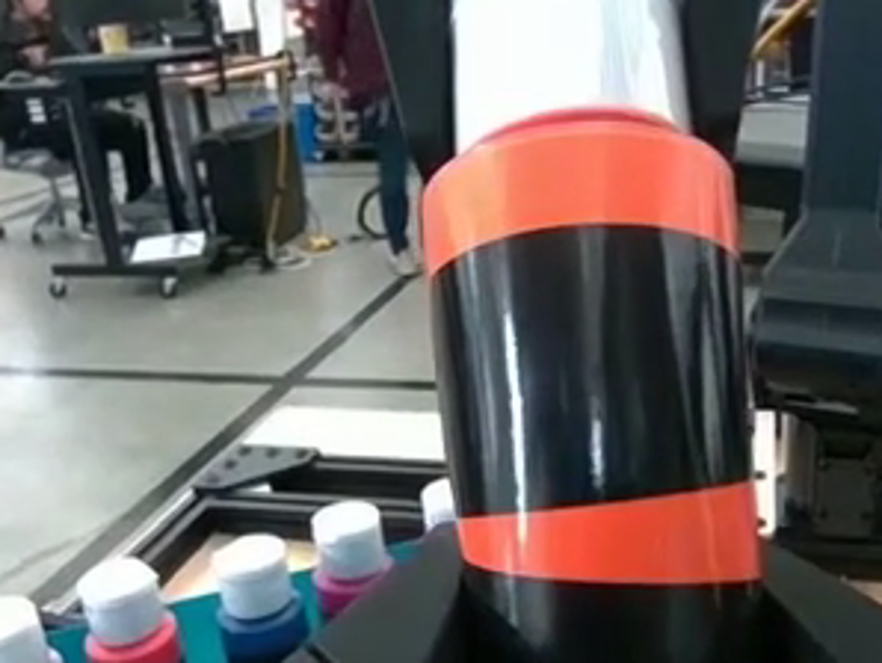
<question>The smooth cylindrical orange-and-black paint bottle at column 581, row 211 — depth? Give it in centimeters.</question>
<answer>8.7 centimeters.</answer>
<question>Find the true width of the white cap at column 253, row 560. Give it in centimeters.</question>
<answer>I'd say 2.7 centimeters.</answer>
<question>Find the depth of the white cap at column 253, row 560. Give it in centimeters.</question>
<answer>Somewhere near 36.2 centimeters.</answer>
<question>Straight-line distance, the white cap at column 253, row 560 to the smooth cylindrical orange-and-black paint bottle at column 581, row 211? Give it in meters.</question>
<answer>It comes to 0.304 meters.</answer>
